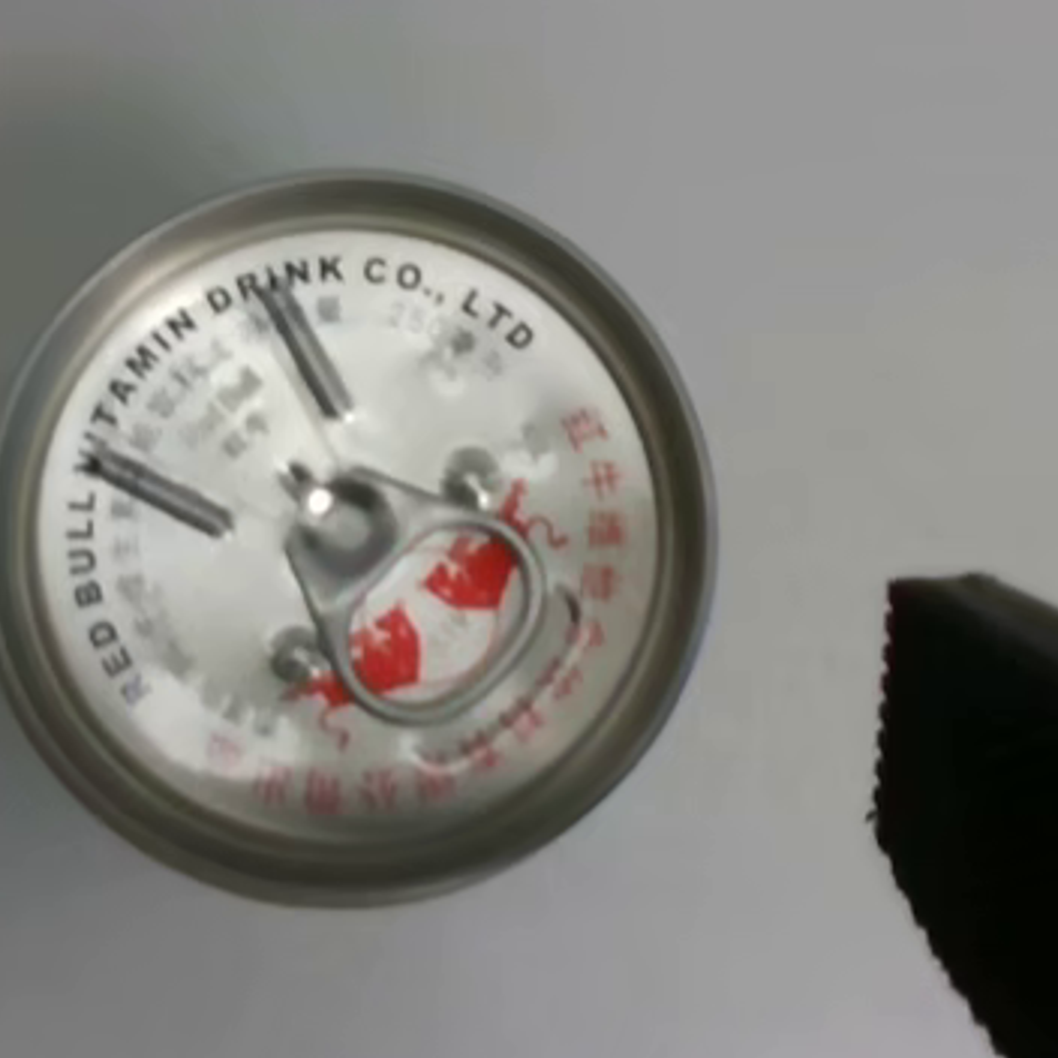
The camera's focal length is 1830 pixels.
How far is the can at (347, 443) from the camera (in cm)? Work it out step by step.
Actual span ≈ 5.7 cm
Opposite edges: (347, 175), (347, 903)
Span in the image = 903 - 175 = 728 px
Distance = focal length × actual span / span in the image = 1830 × 5.7 / 728 = 14.3 cm
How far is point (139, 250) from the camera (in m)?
0.147
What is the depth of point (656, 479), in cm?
14.8
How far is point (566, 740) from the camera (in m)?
0.144
